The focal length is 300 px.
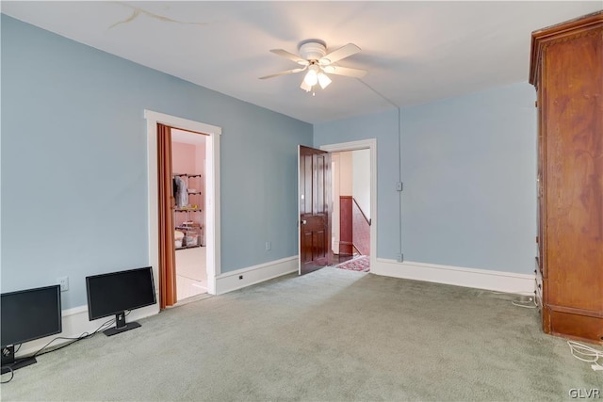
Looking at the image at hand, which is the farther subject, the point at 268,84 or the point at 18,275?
the point at 268,84

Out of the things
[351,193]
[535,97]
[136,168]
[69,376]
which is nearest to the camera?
[69,376]

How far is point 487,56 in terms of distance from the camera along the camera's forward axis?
9.76 feet

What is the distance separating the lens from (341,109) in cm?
468

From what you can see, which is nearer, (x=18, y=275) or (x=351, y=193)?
(x=18, y=275)

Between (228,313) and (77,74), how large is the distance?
2.64 metres

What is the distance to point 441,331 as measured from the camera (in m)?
2.68

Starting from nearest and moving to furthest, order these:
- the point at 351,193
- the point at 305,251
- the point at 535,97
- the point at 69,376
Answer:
the point at 69,376 < the point at 535,97 < the point at 305,251 < the point at 351,193

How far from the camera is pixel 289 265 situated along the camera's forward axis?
4.96 m

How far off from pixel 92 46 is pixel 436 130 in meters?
4.18

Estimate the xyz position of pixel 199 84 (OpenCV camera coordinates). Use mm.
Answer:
(-1228, -1403, 3625)

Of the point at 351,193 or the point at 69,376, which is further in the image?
the point at 351,193

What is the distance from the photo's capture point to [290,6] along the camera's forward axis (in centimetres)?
215

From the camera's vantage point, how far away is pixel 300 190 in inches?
188

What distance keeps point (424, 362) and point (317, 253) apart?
3.04m

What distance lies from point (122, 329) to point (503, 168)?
4.63 m

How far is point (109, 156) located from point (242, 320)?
202 cm

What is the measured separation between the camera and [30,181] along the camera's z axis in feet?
7.84

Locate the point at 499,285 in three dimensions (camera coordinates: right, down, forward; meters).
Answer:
(2.53, 1.08, 3.85)

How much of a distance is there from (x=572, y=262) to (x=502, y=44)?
1.98 meters

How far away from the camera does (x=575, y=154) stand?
247 centimetres

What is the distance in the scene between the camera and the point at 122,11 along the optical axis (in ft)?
7.32

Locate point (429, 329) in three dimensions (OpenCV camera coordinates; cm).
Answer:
(116, 117, 275)
